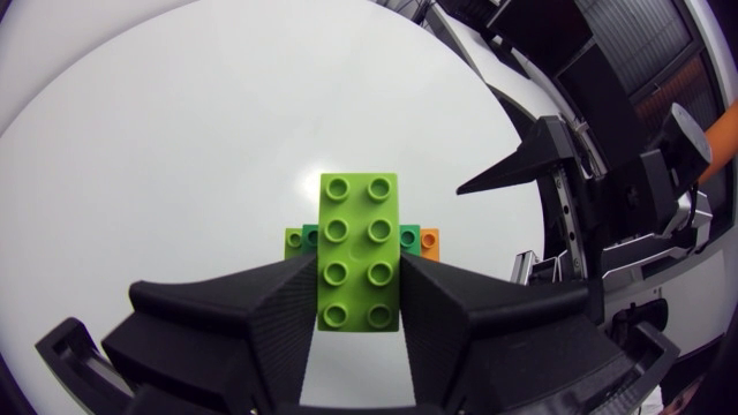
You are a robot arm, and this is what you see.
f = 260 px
[request] The lime brick seen at (358, 250) or the point at (411, 212): which one is nearer the camera?
[reply] The lime brick seen at (358, 250)
[request] Which is at a greater distance from the camera, the point at (377, 238) or the point at (268, 28)?
[reply] The point at (268, 28)
[request] What's the depth to the point at (273, 47)?
[reply] About 40.4 cm
